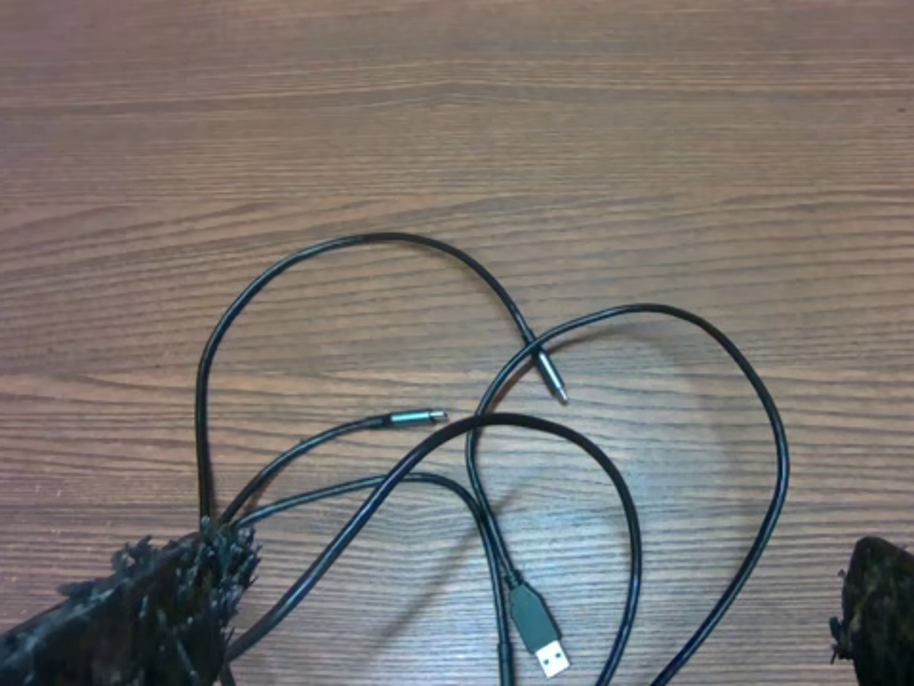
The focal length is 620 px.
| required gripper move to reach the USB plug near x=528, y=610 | left: 10 mm, then down: 161 mm, then forward: 136 mm |
